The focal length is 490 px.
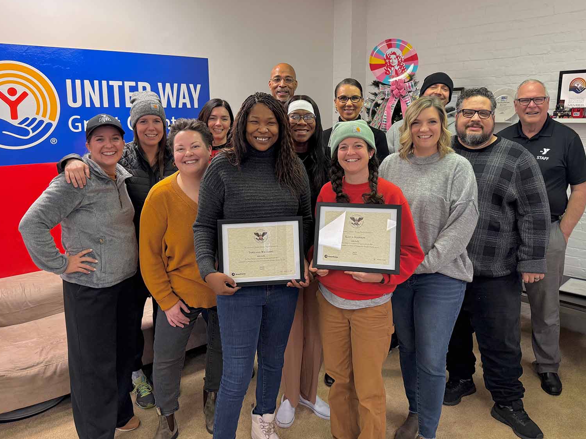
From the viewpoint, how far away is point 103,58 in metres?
4.06

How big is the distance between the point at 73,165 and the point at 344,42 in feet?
14.0

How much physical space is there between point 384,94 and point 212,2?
1.89 m

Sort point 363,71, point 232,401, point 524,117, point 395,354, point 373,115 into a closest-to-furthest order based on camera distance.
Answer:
point 232,401
point 524,117
point 395,354
point 373,115
point 363,71

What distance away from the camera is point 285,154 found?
80.9 inches

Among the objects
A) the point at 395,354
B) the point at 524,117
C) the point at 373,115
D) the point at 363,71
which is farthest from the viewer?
the point at 363,71

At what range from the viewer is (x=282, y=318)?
7.14ft

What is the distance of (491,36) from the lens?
14.7 ft

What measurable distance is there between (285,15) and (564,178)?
346 cm

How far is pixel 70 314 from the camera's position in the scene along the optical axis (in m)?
2.20

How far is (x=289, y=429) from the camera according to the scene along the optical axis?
8.86 feet

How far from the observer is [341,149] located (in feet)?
6.67

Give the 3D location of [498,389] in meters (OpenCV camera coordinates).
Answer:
(1.14, 0.94, 2.70)

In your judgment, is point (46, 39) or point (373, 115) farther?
point (373, 115)

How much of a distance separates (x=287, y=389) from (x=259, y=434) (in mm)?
303

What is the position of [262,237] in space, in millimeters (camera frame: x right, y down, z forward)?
(-125, 75, 2011)

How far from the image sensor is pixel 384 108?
13.8 feet

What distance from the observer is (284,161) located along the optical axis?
6.73 ft

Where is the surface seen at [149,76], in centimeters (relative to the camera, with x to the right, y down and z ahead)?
(-125, -125, 432)

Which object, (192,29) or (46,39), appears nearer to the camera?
(46,39)

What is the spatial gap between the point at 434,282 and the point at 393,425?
101 cm

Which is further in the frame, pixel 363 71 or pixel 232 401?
pixel 363 71

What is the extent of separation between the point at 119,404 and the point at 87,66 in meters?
2.70
